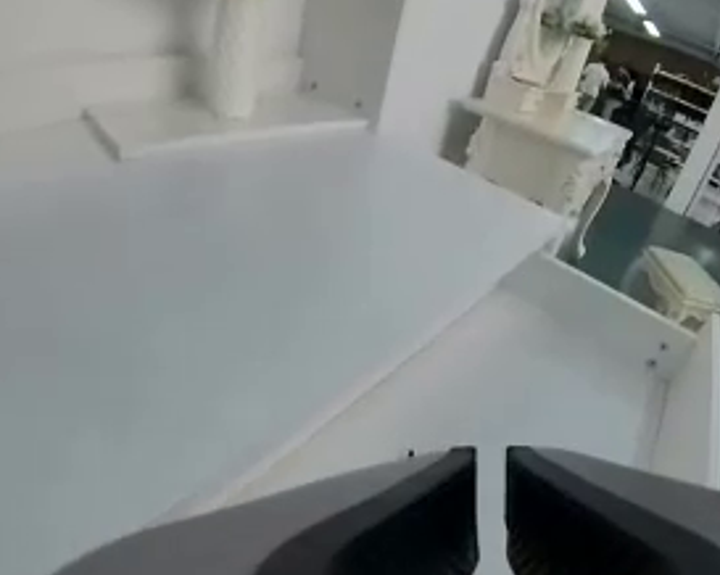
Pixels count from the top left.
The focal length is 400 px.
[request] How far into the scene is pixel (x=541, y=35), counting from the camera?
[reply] 135.7 cm.
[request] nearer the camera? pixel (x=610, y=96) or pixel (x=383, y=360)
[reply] Pixel (x=383, y=360).
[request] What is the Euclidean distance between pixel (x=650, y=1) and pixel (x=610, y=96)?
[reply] 142.5 cm.
